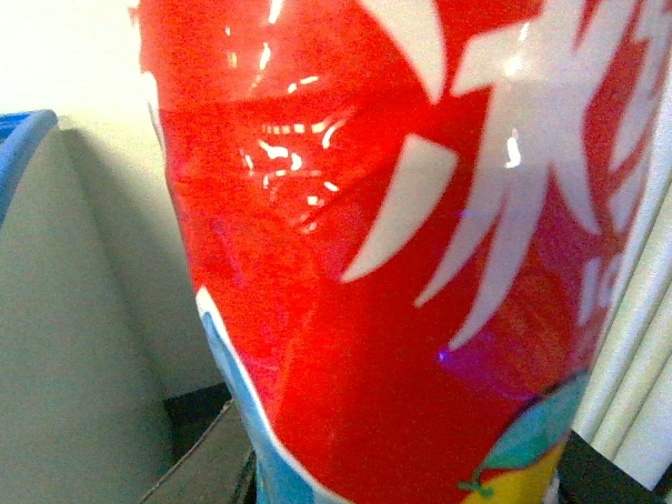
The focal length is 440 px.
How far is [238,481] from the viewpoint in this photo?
62 millimetres

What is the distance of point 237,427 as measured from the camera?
0.07 metres

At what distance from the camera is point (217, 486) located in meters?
0.06

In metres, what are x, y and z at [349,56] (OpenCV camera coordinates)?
(0.002, -0.023, 0.052)

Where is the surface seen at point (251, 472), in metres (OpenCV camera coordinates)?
(-0.013, 0.033, 0.066)

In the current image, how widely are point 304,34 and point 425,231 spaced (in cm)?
2.8

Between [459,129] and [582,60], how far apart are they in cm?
1.7

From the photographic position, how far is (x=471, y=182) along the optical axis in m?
0.06

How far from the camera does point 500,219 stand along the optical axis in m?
0.06

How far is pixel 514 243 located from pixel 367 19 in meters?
0.03

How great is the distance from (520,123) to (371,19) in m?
0.02

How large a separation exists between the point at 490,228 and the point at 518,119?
1.4 cm

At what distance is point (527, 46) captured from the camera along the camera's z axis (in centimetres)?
5.1

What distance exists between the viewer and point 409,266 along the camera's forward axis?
0.184 ft

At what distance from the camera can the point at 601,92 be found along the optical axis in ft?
0.18

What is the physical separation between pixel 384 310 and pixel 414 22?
35mm

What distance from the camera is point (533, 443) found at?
68 mm

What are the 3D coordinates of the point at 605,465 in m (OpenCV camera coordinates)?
(0.040, 0.032, 0.065)
